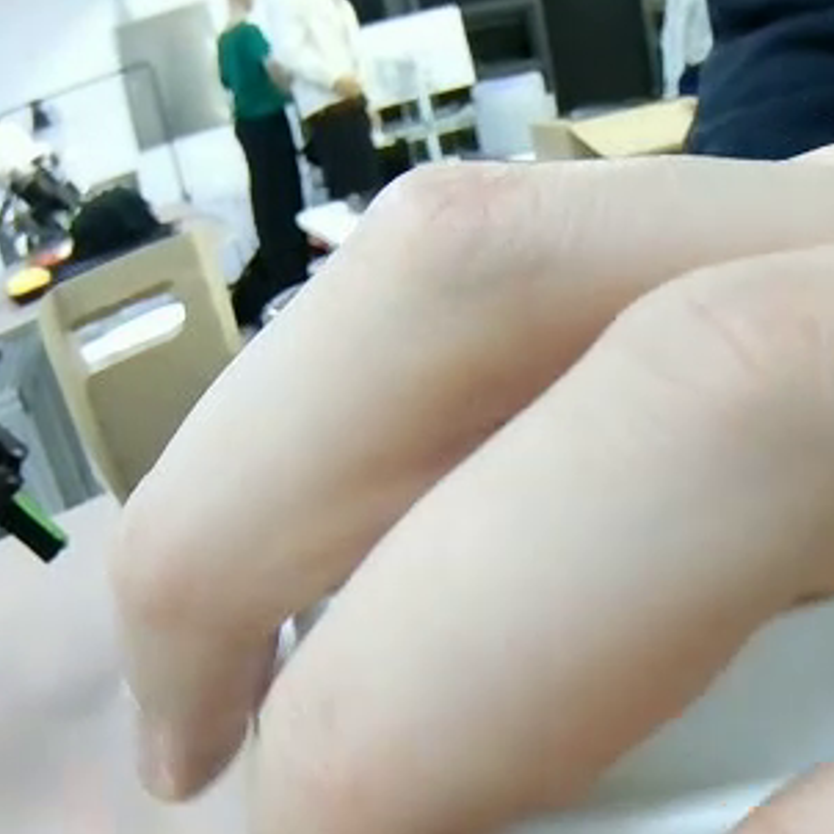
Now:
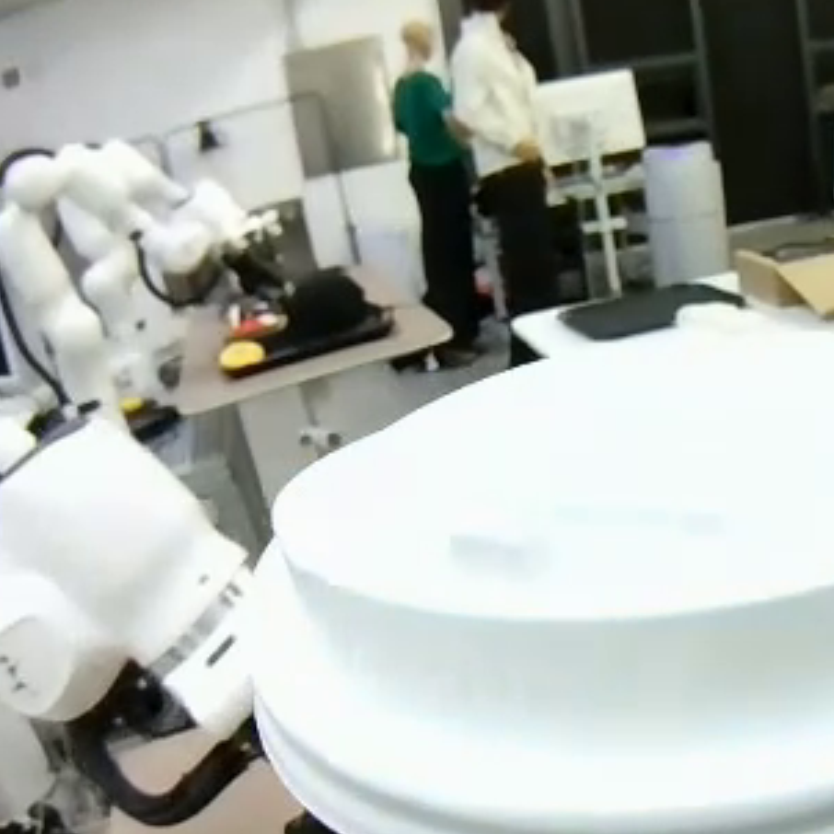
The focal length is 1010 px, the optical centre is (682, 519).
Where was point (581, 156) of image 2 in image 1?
[409, 96]
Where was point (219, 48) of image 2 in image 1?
[47, 25]
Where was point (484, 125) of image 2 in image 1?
[303, 65]
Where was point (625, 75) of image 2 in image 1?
[452, 13]
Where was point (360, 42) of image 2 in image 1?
[189, 9]
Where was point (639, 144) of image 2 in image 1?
[468, 81]
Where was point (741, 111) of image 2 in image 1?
[577, 49]
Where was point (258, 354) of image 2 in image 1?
[44, 278]
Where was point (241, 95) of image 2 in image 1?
[72, 71]
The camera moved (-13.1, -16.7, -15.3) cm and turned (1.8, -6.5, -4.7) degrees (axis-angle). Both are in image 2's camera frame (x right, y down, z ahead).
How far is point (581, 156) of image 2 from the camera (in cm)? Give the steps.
In image 1: (409, 96)
Lens distortion: too large to triangulate
Depth ~ 479.6 cm
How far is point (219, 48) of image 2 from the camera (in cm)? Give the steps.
In image 1: (47, 25)
Lens distortion: too large to triangulate
Depth ~ 506.7 cm
